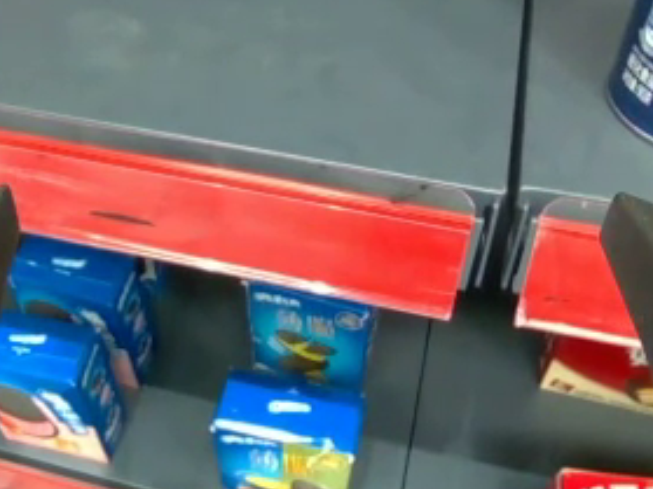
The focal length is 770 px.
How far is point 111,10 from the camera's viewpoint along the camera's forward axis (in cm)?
31.9

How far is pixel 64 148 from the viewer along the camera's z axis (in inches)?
10.94

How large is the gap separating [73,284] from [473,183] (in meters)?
0.365

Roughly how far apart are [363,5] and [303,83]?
0.171ft

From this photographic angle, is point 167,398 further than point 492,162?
Yes

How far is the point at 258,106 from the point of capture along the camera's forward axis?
282mm

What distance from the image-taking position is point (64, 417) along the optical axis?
0.507 m

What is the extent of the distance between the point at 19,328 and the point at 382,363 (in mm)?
291

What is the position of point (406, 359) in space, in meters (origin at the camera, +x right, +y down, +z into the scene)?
(0.064, 0.095, 0.643)

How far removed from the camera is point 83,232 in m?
0.293

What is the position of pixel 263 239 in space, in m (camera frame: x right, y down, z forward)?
(-0.023, -0.002, 0.277)

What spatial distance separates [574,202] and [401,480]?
0.382 m

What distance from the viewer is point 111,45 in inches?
12.02

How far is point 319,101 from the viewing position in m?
0.283

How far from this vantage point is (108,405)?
1.762 feet

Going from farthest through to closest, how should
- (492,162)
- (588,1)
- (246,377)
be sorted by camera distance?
(246,377) > (588,1) > (492,162)

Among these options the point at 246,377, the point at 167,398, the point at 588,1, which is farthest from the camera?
the point at 167,398

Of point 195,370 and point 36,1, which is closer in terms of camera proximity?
point 36,1

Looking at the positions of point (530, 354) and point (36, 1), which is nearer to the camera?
point (36, 1)

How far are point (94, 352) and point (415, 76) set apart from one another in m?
0.317

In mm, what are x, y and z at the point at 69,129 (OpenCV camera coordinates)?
(-98, -44, 284)

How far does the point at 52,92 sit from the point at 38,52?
2.6 cm

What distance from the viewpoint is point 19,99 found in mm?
288
